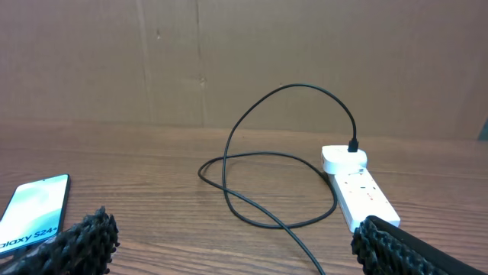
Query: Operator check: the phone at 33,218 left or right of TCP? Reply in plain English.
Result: My answer: left.
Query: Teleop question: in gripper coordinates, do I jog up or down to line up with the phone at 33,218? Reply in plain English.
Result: Go down.
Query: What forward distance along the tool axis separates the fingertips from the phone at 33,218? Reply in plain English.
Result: Roughly 19.0 centimetres.
